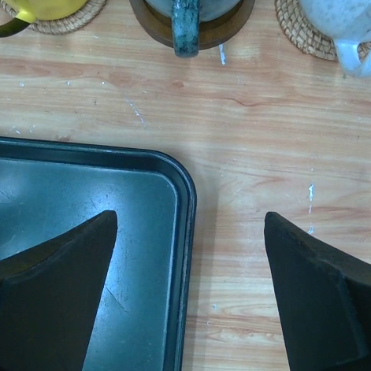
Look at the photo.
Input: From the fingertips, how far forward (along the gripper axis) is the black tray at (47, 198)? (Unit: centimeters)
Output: Estimated 7.0 centimetres.
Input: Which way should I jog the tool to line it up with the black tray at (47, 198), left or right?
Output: Should be left.
